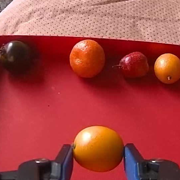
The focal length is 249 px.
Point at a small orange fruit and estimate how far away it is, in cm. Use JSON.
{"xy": [98, 149], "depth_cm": 14.0}
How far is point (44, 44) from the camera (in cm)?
28.5
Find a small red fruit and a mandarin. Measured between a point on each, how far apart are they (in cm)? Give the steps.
Small red fruit: pixel (134, 64), depth ~ 27.0 cm
Mandarin: pixel (87, 58), depth ~ 26.1 cm
Gap across the image ~ 5.1 cm
Depth gap = 27.0 - 26.1 = 0.9 cm
Total distance = sqrt(gap across the image**2 + depth gap**2) = sqrt(5.1**2 + 0.9**2) = 5.2 cm
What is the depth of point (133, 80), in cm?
28.2
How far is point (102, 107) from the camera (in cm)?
25.5
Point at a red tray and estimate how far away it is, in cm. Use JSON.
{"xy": [33, 115], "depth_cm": 24.2}
